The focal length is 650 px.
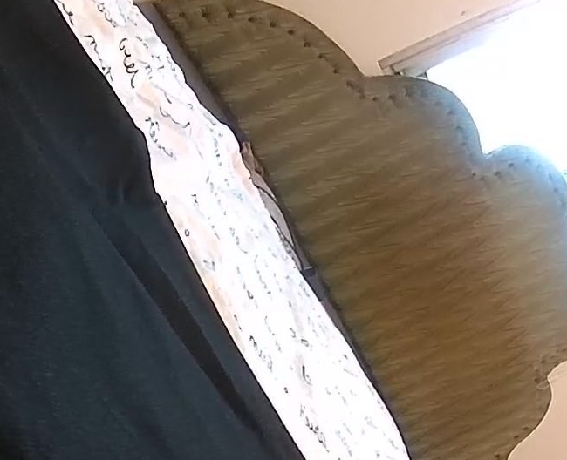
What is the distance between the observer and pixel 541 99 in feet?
5.529

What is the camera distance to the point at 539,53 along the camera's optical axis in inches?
63.78

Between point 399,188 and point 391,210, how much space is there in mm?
61

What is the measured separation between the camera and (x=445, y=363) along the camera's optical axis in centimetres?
190.0

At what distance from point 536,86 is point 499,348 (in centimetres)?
79.9

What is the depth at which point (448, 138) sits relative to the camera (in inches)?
62.23

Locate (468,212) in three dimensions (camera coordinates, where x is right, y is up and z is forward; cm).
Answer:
(49.1, 6.3, 167.9)

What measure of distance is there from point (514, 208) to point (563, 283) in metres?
0.348

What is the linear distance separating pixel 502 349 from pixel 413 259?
0.496 m

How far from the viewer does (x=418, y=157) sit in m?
1.585

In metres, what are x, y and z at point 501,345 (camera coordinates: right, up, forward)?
(0.683, -0.328, 1.917)

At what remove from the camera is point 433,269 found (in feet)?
5.694

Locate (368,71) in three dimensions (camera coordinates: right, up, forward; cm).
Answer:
(20.8, 38.6, 151.9)

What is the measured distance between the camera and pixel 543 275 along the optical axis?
6.030 ft

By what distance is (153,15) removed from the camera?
4.371ft

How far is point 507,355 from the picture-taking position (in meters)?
1.944
